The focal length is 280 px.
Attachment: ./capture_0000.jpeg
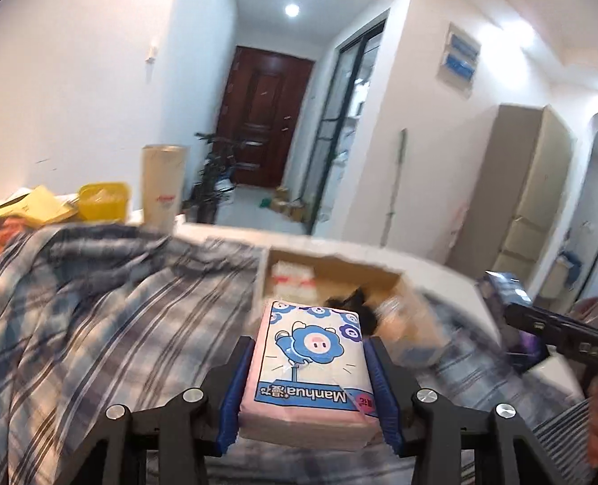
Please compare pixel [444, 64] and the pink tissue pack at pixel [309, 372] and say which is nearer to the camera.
The pink tissue pack at pixel [309, 372].
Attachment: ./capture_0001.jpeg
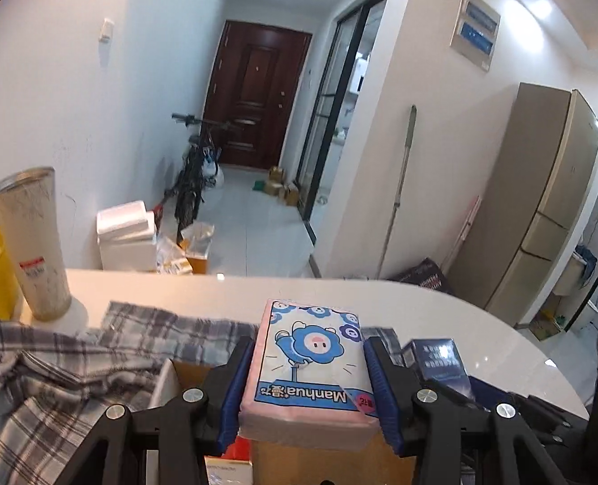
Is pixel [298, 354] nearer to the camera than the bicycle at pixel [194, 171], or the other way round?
Pixel [298, 354].
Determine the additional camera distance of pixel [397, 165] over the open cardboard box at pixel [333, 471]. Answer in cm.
Around 119 cm.
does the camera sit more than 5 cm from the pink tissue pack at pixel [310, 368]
Yes.
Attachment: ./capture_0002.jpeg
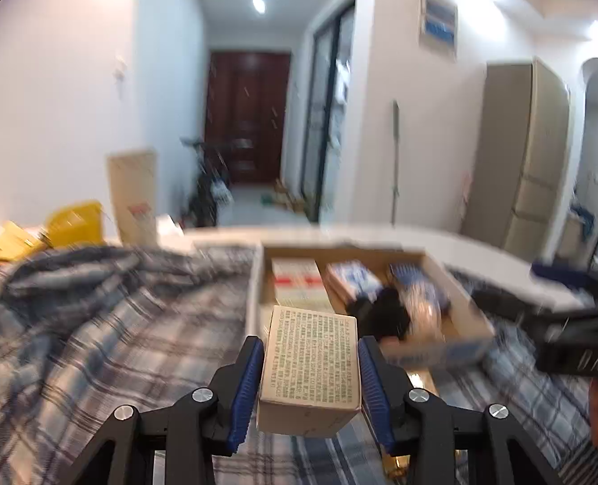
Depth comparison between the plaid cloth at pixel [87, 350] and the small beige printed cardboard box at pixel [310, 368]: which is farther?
The plaid cloth.
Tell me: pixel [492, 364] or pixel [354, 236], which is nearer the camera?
Pixel [492, 364].
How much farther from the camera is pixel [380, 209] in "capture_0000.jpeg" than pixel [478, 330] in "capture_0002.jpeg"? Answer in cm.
145 cm.
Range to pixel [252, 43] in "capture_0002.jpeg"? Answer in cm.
Around 320 cm.
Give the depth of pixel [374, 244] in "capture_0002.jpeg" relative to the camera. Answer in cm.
Around 51 cm.
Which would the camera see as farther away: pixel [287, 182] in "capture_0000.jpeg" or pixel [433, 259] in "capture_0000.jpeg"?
Pixel [287, 182] in "capture_0000.jpeg".
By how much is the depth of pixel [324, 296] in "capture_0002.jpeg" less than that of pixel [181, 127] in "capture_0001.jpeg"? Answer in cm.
209 cm.
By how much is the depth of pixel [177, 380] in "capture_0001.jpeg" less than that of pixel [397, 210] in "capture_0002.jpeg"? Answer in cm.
146 cm.
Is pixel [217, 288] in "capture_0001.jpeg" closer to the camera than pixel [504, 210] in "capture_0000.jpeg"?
Yes.
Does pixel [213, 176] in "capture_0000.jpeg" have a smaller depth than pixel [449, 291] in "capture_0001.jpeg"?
No.
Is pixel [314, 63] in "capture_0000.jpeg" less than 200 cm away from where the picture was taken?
No.
